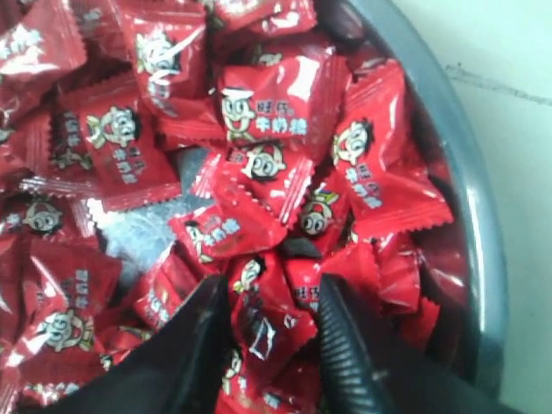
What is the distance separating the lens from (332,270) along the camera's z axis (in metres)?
0.129

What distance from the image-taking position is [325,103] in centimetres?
12.0

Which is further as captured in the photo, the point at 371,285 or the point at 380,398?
the point at 371,285

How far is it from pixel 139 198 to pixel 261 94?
0.206ft

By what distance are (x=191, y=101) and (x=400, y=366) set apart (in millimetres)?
88

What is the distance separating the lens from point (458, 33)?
0.462 feet

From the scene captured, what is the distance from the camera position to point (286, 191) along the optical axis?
12.8 centimetres

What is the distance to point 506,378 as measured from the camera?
0.140 m

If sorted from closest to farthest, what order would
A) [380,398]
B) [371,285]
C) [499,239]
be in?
[380,398] < [499,239] < [371,285]

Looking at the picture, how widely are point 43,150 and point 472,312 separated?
5.09 inches

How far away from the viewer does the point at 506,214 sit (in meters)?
0.139

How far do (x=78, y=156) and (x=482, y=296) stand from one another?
130 millimetres

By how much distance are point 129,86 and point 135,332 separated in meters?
0.077

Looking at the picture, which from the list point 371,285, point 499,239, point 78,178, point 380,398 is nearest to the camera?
point 380,398

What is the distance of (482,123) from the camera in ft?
0.459

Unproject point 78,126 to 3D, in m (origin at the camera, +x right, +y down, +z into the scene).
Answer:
(-0.066, -0.027, 0.144)

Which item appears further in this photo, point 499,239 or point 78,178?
point 78,178

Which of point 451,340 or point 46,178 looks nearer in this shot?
point 451,340

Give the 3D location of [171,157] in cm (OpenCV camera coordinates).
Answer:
(-3.8, -1.8, 15.5)

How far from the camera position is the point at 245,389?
132 mm

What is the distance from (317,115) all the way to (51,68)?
7.7cm

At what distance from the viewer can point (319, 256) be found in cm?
13.8

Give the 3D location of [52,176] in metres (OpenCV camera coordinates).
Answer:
(-0.074, -0.010, 0.144)
